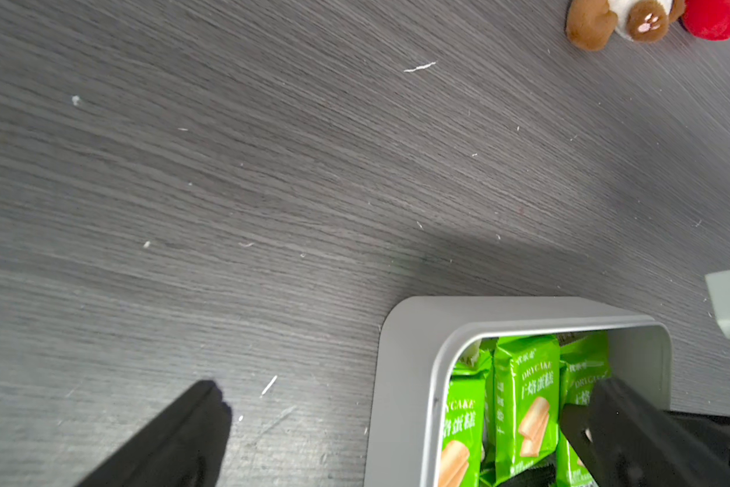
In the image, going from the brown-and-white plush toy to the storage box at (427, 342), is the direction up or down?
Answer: Down
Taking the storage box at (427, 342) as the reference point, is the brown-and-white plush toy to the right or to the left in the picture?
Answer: Right
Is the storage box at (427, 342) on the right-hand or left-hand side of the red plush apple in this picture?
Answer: Left
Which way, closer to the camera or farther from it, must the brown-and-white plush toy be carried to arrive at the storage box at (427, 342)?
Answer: Closer
